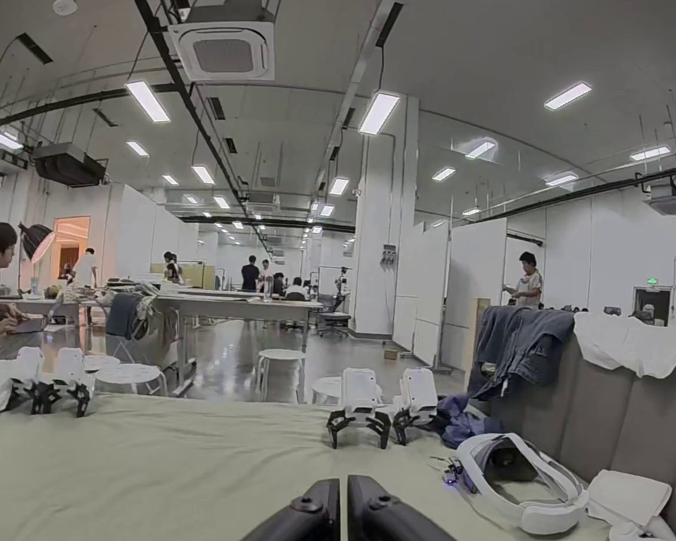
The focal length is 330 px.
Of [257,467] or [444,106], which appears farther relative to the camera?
[444,106]

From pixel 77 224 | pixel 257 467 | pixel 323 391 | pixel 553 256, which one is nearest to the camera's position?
pixel 257 467

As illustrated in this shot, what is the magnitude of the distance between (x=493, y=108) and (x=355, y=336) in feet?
18.320

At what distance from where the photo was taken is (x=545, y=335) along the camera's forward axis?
2.206 feet

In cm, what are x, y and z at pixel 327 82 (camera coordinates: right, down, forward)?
(-22.8, -377.6, 604.8)

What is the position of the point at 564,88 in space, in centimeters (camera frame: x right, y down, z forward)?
(408.0, -363.2, 473.2)

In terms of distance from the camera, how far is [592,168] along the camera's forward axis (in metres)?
6.589

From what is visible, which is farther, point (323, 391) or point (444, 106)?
point (444, 106)

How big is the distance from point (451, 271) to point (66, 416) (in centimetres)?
397.9

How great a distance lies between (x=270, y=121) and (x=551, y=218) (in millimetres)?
7107

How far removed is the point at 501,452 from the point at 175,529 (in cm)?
65.1

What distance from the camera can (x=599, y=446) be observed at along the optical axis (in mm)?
475

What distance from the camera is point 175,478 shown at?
0.494 metres

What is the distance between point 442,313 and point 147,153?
23.803 feet

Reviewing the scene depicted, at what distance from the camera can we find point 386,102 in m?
4.086

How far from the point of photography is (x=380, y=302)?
6134 mm

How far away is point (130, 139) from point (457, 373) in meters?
8.008

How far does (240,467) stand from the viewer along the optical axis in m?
0.571

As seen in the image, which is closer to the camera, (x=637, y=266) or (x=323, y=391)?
(x=323, y=391)

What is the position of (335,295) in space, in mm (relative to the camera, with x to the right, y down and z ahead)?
(-51, 521, 7115)

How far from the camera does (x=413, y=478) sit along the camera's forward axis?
1.864 feet

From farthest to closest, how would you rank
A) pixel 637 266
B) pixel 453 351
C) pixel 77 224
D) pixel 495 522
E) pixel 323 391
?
pixel 77 224, pixel 637 266, pixel 453 351, pixel 323 391, pixel 495 522

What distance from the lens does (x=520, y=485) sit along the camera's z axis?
0.510m
